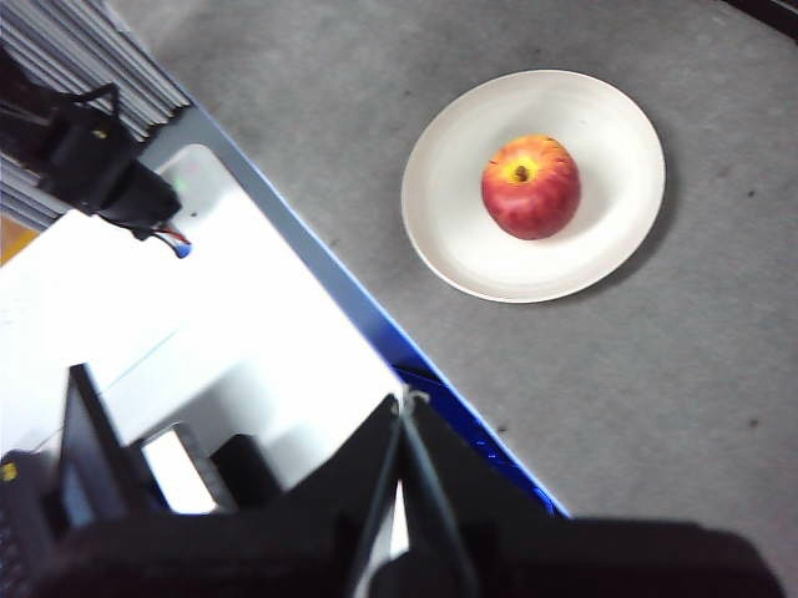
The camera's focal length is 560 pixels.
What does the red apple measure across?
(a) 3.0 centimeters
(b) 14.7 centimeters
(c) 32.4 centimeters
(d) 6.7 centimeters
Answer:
(d)
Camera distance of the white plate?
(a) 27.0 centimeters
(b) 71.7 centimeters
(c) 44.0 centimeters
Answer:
(c)
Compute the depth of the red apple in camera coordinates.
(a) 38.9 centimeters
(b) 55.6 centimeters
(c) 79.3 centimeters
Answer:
(a)
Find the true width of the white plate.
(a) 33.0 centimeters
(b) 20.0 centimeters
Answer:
(b)
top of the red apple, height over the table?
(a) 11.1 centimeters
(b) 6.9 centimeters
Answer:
(b)
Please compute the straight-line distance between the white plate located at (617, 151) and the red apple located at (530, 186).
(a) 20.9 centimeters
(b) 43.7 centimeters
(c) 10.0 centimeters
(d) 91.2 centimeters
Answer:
(c)
